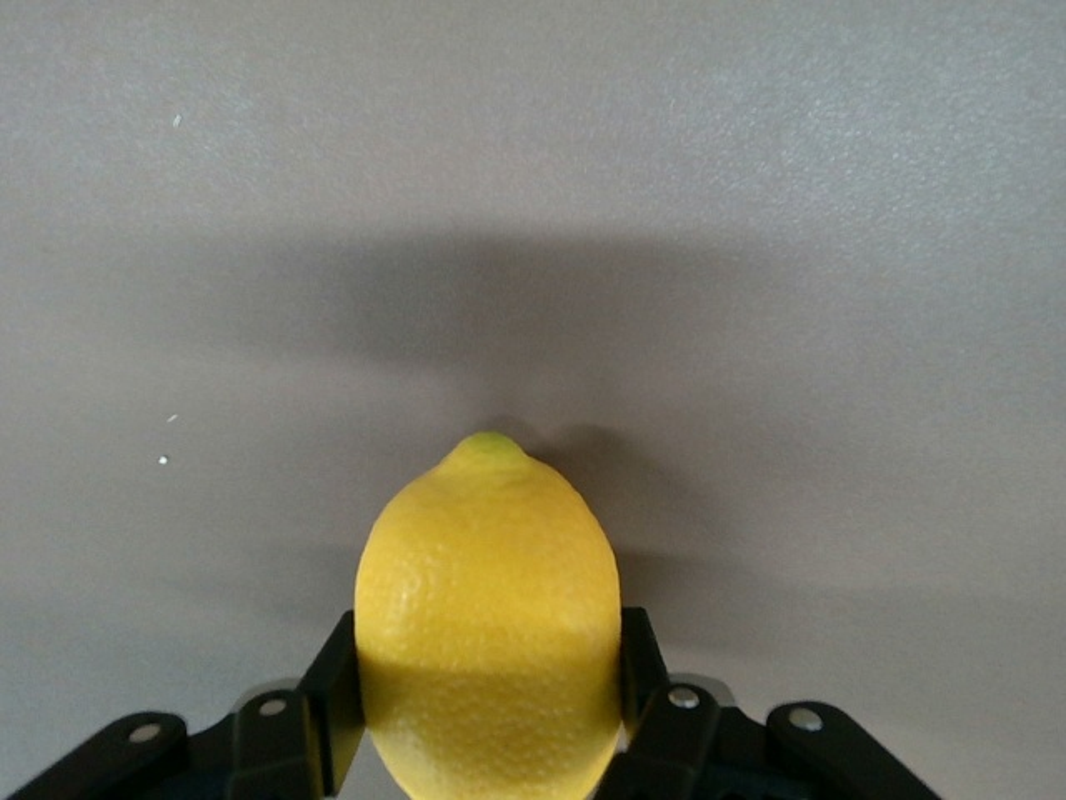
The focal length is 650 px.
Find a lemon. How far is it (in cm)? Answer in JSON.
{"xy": [490, 604], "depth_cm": 13.3}
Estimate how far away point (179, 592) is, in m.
0.211
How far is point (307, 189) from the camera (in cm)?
16.5
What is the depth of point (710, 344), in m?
0.155
